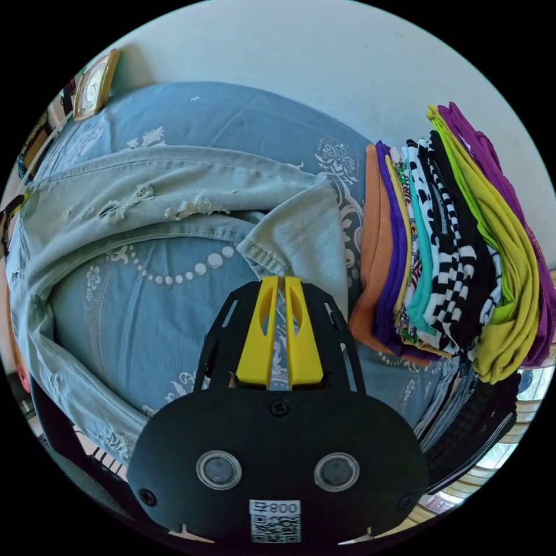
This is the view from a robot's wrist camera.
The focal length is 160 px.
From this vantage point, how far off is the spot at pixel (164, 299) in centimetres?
Around 21.9 centimetres

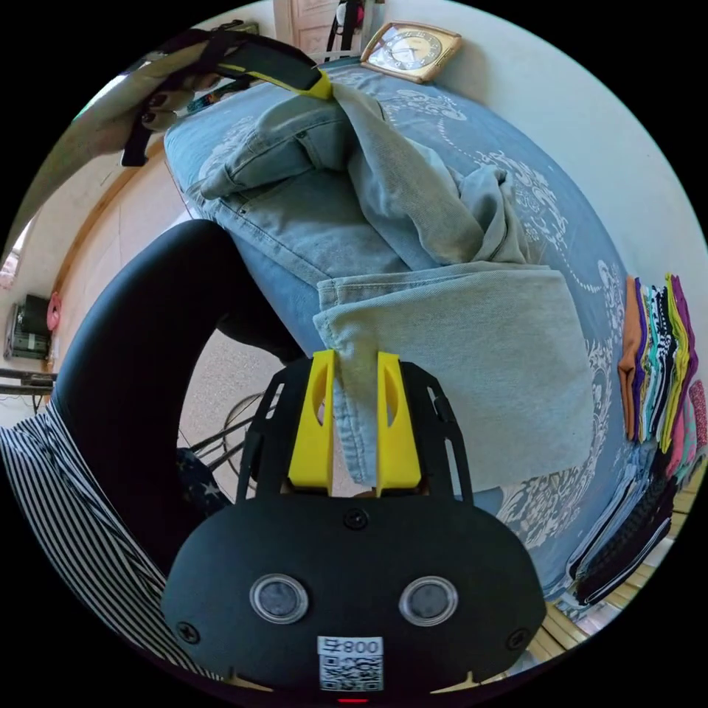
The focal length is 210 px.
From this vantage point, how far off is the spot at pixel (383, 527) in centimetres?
Around 4.2 centimetres

